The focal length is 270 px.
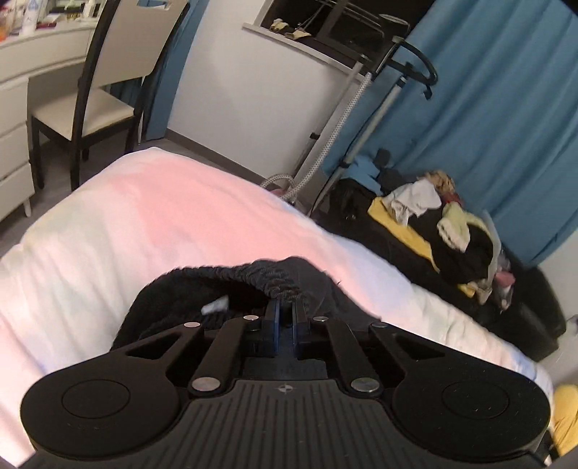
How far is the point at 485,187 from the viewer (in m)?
1.222

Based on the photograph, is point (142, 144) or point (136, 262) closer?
point (136, 262)

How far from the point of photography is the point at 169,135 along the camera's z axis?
1.519m

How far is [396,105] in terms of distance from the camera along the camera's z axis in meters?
1.107

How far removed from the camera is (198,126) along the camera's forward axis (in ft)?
4.801

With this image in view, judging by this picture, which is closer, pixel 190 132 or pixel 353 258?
pixel 353 258

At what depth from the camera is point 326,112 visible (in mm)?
1267

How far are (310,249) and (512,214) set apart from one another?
5.342ft

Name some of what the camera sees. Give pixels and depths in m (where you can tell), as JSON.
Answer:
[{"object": "pale chair", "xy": [108, 72], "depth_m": 0.560}, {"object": "dark navy garment", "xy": [231, 289]}]

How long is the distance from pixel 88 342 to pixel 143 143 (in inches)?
61.02

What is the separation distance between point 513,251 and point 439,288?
1.064m

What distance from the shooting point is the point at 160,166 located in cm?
36.0

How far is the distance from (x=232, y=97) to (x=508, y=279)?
197.4 cm

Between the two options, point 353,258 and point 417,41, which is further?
point 417,41

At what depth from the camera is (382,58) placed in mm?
767

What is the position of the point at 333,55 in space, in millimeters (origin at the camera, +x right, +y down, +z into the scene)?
(243, -962, 1136)

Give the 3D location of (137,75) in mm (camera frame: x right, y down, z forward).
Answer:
(-513, -579, 699)

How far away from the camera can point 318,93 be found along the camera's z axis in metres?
1.223
